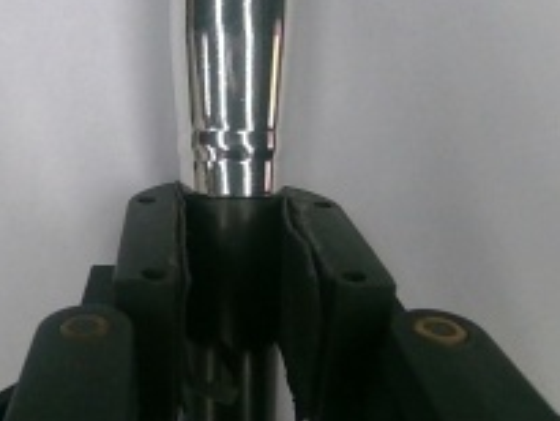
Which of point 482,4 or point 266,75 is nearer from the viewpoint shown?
point 266,75

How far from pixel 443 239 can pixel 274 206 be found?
0.144 feet

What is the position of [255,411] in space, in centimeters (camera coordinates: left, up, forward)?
(0.4, -3.0, 8.9)

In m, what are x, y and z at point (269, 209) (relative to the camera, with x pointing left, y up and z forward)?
(0.002, 0.000, 0.087)

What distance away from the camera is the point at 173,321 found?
0.230ft

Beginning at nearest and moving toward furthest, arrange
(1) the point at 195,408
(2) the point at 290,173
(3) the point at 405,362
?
(3) the point at 405,362 < (1) the point at 195,408 < (2) the point at 290,173

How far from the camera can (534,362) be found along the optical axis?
122mm

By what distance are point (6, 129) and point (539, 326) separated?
107 mm

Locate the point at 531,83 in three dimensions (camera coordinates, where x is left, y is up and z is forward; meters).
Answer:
(-0.046, 0.023, 0.119)

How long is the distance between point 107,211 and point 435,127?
0.063 m

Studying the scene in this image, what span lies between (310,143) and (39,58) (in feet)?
0.169

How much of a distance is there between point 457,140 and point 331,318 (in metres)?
0.057

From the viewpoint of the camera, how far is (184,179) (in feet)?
0.286

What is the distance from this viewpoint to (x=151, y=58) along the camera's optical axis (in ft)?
0.348

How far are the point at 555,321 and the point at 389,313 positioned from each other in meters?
0.063

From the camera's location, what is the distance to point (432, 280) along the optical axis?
118 mm

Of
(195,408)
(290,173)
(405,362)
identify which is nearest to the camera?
(405,362)

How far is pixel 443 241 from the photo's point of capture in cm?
11.8

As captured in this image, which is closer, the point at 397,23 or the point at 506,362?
the point at 506,362

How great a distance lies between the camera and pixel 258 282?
88 mm

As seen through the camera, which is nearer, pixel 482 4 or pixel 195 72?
pixel 195 72

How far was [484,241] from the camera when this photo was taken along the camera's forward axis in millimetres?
119

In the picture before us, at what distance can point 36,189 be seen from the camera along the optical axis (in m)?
0.103
